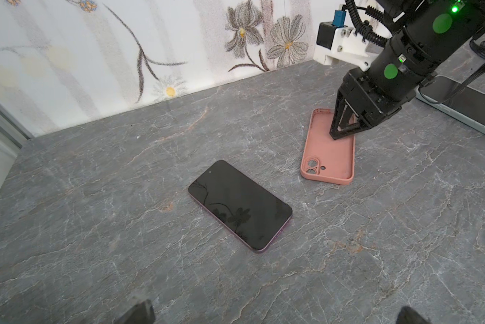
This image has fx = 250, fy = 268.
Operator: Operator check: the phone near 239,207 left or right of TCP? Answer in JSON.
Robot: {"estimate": "left"}
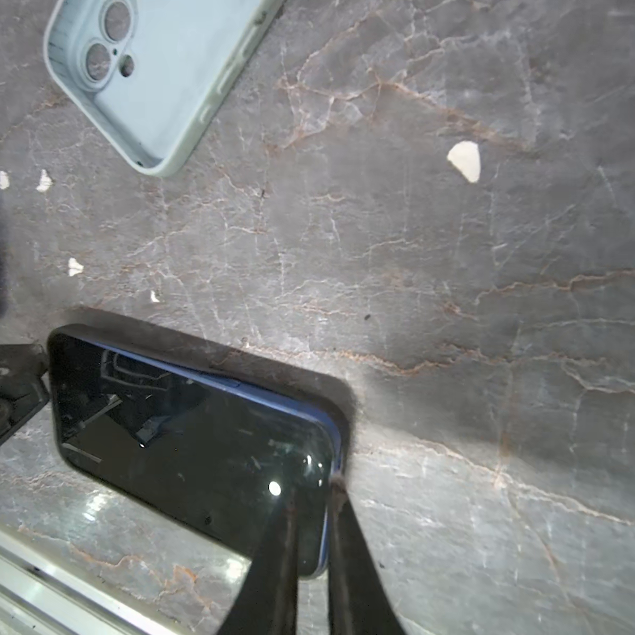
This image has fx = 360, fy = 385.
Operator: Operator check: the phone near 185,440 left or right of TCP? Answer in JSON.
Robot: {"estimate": "left"}
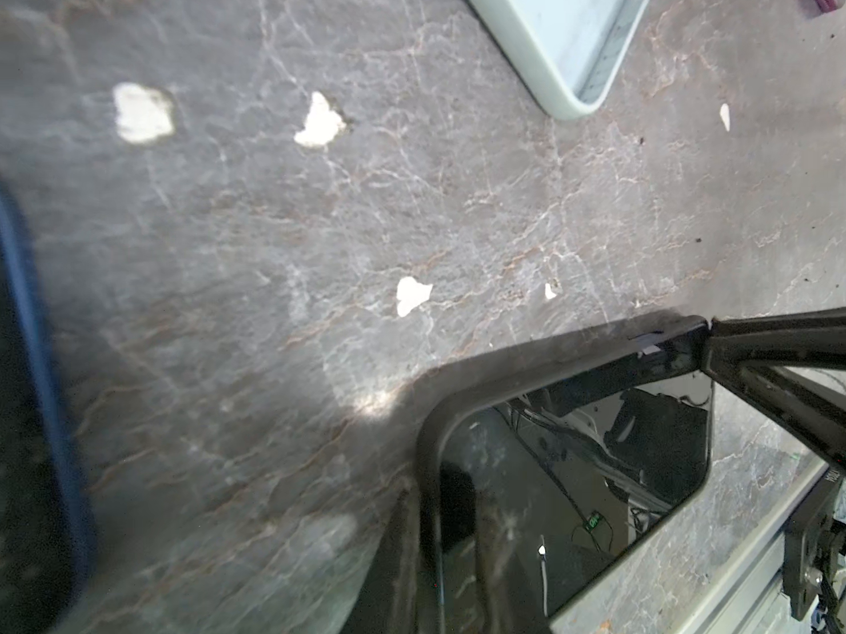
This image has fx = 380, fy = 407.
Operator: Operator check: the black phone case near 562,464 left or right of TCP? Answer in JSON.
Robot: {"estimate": "right"}
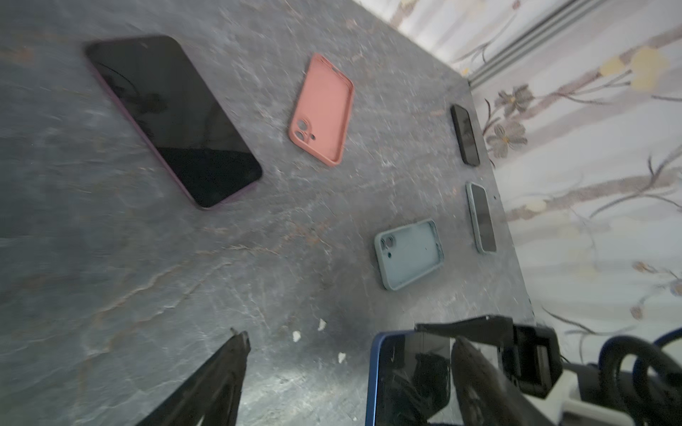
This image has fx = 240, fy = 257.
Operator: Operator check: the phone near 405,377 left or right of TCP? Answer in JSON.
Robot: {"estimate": "right"}
